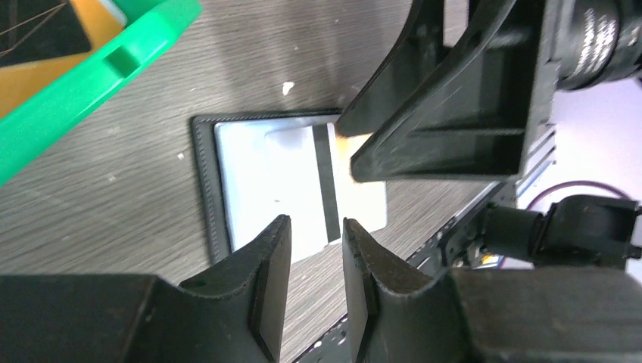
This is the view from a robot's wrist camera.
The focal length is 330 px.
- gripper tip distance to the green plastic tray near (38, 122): 10.2 cm
